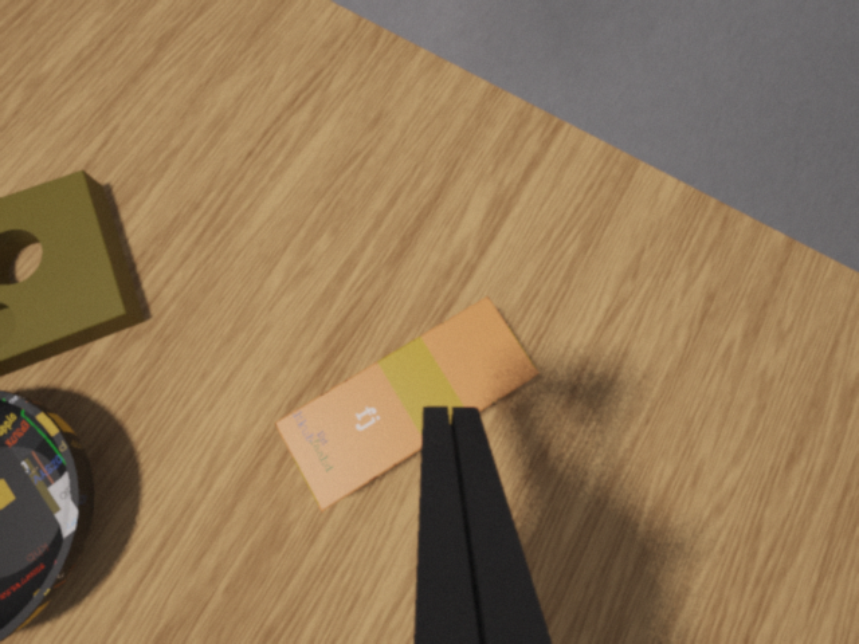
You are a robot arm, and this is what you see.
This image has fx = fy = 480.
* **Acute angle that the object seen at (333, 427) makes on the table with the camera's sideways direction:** 32°
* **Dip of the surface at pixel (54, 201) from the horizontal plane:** 0°
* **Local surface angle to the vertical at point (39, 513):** 90°
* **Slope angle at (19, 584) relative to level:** 29°
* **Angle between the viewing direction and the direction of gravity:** 14°
